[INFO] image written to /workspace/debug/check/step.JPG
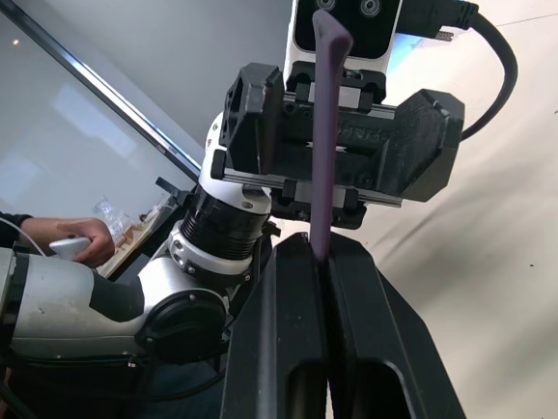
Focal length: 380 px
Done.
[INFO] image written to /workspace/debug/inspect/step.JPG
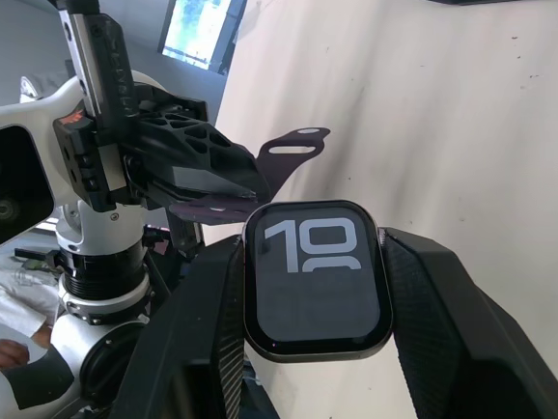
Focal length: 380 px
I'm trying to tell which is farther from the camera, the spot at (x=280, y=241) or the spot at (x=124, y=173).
the spot at (x=124, y=173)
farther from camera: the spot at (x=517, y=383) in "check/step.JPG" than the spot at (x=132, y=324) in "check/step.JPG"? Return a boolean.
false
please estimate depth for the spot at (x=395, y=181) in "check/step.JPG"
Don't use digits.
thirteen centimetres
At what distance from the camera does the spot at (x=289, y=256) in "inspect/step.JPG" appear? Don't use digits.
nine centimetres
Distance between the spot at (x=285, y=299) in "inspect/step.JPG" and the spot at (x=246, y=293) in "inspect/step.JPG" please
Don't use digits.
one centimetre
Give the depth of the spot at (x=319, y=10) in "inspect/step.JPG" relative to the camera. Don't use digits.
thirty-seven centimetres
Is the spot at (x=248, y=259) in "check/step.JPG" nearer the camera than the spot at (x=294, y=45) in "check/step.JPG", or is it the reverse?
the spot at (x=294, y=45) in "check/step.JPG"
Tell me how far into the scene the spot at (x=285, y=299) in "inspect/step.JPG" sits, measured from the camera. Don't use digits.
nine centimetres
